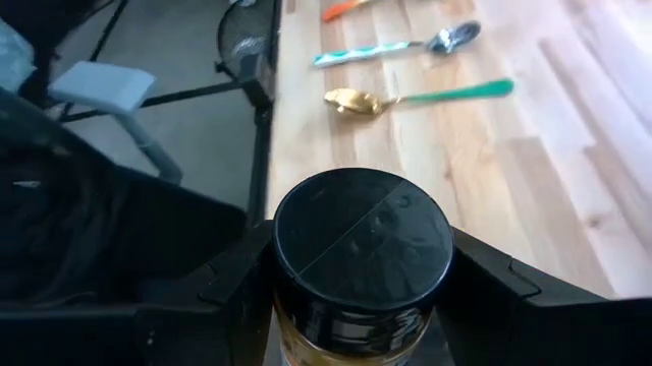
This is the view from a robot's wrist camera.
**Question:** Is the point at (348, 159) less than 6 inches from the camera? (Y/N)
**Answer:** N

**Question:** How much more depth does the point at (600, 253) have than the jar at (362, 258)?
**Answer:** Approx. 7.0 inches

**Question:** How far is the point at (504, 143) from me, looking through this camera?
**Answer:** Approx. 12.7 inches

**Question:** I want to know how far the point at (506, 18) is from the camera.
**Answer:** Approx. 16.2 inches

**Question:** Where along the depth axis is the point at (351, 65), counting from the camera?
**Answer:** Approx. 16.9 inches

**Question:** I'd like the distance from the camera to the point at (230, 136).
**Answer:** Approx. 62.4 inches

